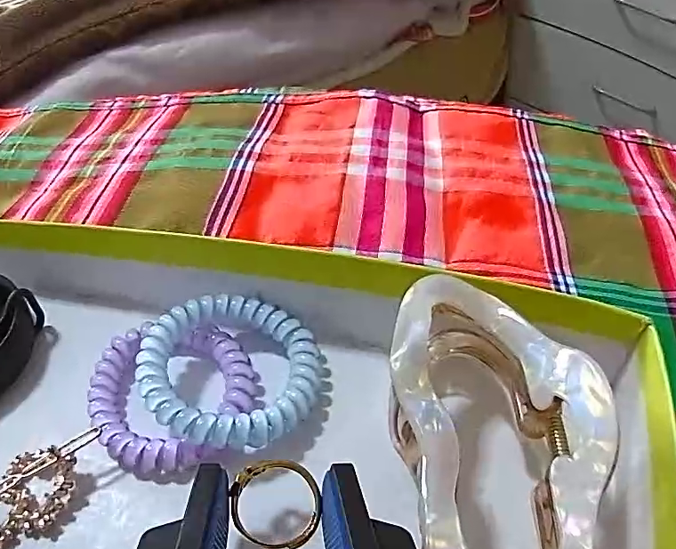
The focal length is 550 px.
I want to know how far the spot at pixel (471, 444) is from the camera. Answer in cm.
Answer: 14.5 cm
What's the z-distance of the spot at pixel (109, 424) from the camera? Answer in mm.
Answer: 141 mm
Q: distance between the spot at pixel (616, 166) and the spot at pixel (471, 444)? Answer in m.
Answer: 0.183 m
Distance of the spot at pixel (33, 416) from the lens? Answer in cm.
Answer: 14.7 cm
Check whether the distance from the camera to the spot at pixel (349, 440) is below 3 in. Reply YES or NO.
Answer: NO
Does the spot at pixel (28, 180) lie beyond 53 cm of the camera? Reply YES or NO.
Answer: NO
